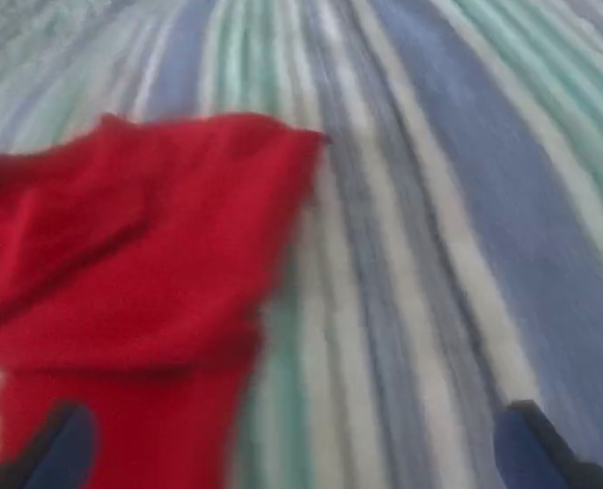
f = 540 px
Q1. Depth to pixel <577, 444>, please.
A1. approximately 160 mm

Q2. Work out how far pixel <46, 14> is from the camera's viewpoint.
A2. approximately 973 mm

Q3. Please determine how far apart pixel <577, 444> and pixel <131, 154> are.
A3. approximately 316 mm

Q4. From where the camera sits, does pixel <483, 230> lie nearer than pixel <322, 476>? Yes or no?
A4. no

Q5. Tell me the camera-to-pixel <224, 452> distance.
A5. approximately 197 mm

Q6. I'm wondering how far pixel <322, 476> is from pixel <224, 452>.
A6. approximately 40 mm

